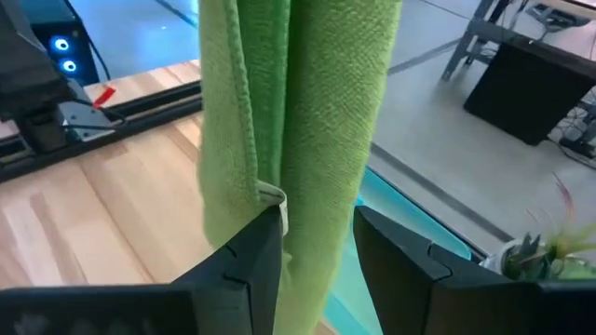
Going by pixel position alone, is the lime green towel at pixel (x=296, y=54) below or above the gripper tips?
above
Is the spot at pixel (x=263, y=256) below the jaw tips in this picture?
yes
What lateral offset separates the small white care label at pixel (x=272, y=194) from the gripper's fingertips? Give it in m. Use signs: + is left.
0.020
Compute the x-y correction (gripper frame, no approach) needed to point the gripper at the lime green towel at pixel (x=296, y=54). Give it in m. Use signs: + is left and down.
(0.011, -0.055)
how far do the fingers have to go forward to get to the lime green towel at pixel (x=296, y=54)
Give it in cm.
1.0
